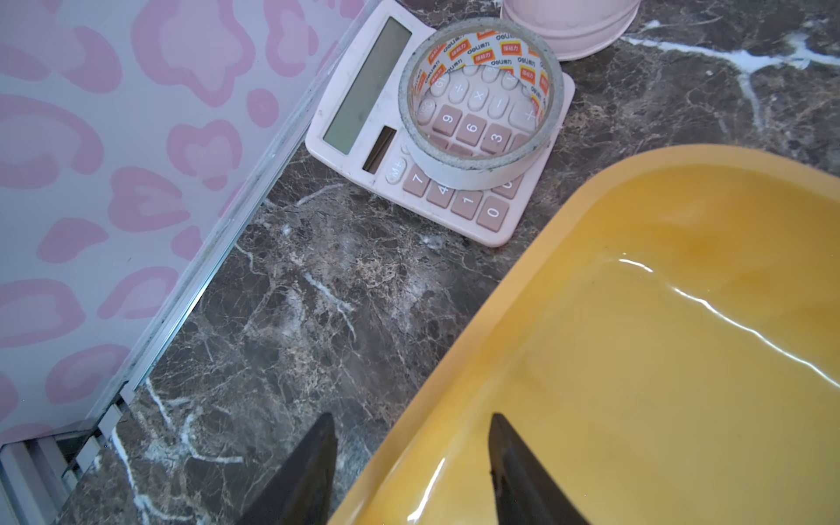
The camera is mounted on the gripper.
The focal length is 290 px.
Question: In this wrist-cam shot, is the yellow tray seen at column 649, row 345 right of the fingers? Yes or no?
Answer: yes

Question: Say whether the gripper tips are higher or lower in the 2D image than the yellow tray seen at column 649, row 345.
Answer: lower

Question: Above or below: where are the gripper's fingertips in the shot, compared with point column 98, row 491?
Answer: above

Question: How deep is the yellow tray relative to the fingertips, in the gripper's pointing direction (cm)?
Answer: 5.3

